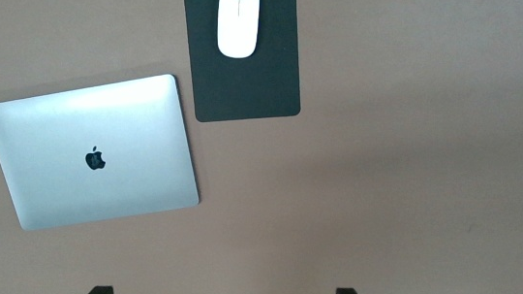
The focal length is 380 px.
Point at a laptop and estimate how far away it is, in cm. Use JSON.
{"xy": [95, 153], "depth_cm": 59.6}
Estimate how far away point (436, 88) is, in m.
0.583
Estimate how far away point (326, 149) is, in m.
0.605
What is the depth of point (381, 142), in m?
0.602
